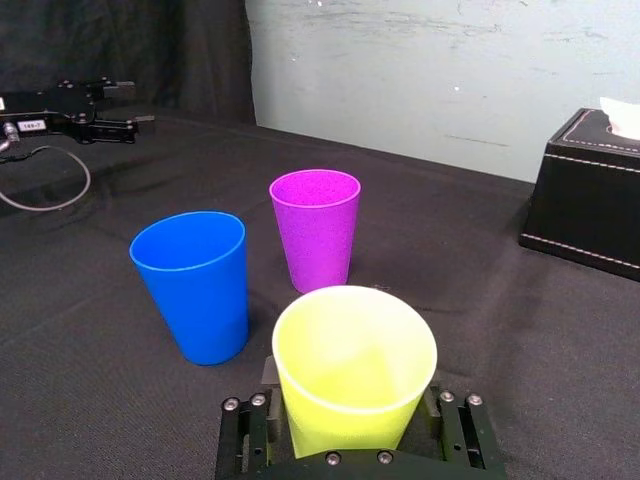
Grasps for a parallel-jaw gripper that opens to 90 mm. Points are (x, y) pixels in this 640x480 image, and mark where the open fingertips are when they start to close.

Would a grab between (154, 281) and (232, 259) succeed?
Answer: No

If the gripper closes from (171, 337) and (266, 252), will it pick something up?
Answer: Yes

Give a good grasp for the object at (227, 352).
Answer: [[124, 299], [267, 262]]

